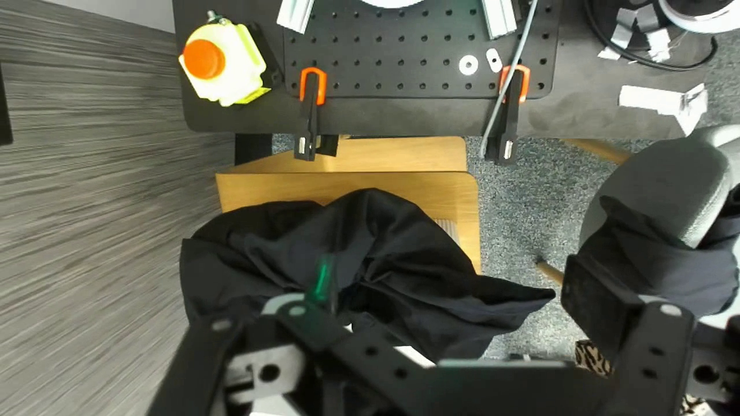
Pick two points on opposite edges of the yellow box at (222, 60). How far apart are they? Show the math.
Real size ≈ 8.5 cm
Edges: (188, 79), (255, 43)
Size in pixels = √((255 − 188)² + (79 − 43)²) = 76 px
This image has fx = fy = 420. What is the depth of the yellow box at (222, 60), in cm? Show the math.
Distance from the camera = focal length × real size / size in pixels = 420 × 8.5 / 76 = 47.0 cm
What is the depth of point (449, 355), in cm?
54.4
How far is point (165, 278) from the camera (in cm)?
90.5
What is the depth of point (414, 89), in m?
0.476
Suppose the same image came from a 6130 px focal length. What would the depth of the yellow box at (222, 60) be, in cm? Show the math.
Distance from the camera = focal length × real size / size in pixels = 6130 × 8.5 / 76 = 685.6 cm
